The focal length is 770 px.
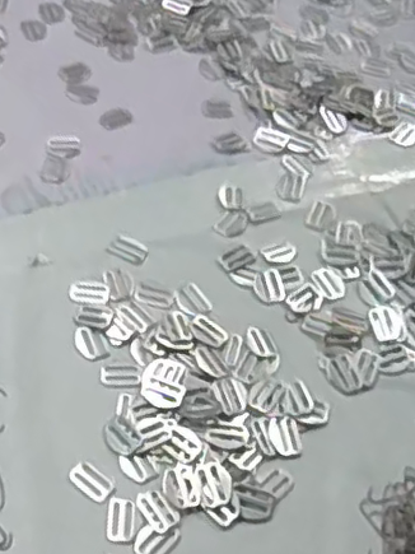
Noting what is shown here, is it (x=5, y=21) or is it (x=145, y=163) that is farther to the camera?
(x=5, y=21)

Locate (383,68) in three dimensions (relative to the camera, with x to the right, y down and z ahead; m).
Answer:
(0.190, -0.223, 0.901)

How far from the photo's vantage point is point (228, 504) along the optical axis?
538 millimetres

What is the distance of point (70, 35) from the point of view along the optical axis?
2.901ft

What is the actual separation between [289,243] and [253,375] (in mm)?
150

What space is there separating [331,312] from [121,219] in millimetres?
206

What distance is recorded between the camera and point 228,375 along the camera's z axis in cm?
60.8

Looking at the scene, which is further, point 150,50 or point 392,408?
point 150,50

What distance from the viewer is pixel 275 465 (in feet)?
1.855

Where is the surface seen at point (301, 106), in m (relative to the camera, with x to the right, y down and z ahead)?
(0.094, -0.172, 0.836)

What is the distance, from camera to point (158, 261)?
2.251 feet

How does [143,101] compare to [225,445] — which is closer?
[225,445]

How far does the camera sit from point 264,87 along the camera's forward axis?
2.790 feet

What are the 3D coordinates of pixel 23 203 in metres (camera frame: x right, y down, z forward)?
(-0.168, -0.066, 0.707)

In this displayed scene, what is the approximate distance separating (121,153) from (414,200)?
0.928 feet

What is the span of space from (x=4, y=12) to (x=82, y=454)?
1.834 ft

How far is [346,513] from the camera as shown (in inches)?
21.60

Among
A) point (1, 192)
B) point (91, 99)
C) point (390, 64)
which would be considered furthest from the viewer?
point (390, 64)

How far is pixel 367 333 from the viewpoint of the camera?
0.656m

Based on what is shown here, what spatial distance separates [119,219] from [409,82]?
376 millimetres

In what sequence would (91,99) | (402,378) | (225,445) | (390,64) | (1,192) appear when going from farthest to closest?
(390,64) → (91,99) → (1,192) → (402,378) → (225,445)

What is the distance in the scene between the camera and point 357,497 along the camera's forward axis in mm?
558

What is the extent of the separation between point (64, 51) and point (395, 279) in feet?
1.430
